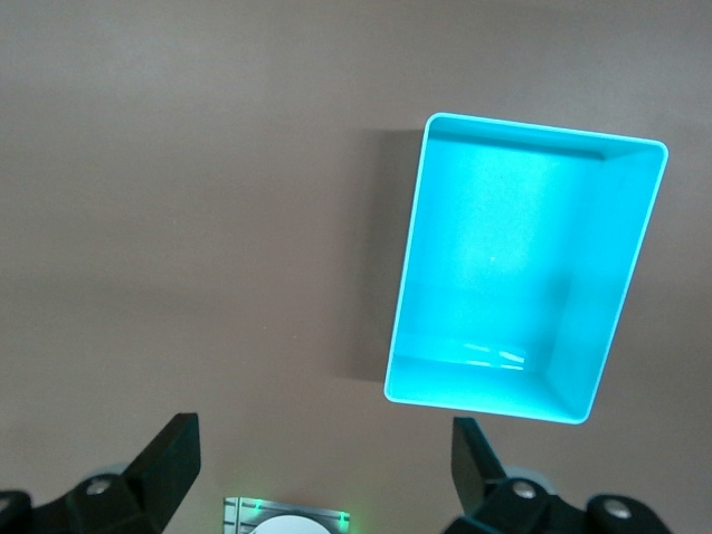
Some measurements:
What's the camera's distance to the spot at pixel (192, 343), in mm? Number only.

604

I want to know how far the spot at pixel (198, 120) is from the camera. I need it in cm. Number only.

53.0

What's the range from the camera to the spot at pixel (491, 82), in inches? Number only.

20.0

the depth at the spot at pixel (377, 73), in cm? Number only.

51.0

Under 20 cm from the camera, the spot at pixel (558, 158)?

Nope.

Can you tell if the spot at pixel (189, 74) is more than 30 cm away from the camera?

Yep.

